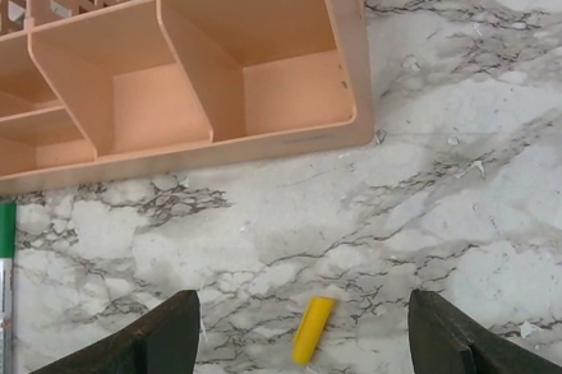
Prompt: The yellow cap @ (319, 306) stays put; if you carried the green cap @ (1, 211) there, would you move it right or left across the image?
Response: right

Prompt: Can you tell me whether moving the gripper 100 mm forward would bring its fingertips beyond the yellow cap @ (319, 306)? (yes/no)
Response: yes

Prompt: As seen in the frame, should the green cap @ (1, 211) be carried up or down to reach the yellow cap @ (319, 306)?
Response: down

